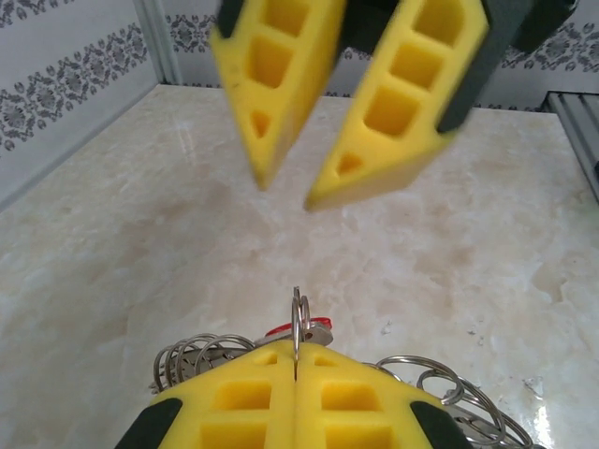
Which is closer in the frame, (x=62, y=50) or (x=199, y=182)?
(x=199, y=182)

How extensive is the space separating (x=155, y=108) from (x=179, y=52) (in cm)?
18.5

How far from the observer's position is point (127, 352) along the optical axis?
0.32 m

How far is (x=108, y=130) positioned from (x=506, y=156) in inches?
23.95

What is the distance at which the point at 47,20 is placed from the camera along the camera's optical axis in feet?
1.75

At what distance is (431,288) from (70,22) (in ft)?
2.12

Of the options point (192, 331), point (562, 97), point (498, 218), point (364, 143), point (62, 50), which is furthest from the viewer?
point (562, 97)

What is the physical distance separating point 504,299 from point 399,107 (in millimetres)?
310

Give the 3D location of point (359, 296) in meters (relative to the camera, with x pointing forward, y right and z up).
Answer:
(0.344, 0.062, -0.065)

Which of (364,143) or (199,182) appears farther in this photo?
(199,182)

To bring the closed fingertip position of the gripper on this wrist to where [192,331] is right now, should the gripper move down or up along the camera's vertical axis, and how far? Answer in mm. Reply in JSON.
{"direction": "down", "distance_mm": 59}

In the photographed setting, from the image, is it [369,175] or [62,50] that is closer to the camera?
[369,175]

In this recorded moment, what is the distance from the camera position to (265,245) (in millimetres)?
398

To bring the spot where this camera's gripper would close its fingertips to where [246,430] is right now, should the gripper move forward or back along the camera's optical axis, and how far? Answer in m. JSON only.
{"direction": "back", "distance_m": 0.035}

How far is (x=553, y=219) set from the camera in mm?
401

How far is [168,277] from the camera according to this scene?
1.227ft

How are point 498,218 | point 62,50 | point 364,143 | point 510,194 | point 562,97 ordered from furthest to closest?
point 562,97, point 62,50, point 510,194, point 498,218, point 364,143

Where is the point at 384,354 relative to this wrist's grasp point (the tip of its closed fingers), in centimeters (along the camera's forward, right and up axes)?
(20.8, 7.4, -7.1)

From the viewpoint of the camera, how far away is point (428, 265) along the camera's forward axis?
366 mm

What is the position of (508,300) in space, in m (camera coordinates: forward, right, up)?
(0.331, 0.196, -0.066)

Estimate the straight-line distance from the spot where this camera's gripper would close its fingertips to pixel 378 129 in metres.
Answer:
0.06

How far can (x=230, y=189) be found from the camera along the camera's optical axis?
47.3 cm

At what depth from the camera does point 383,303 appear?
1.107 feet

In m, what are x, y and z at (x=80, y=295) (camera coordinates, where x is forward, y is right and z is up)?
(0.364, -0.212, -0.067)

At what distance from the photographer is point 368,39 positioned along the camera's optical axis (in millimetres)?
136

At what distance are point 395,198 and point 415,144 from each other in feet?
1.21

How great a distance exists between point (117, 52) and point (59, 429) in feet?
2.07
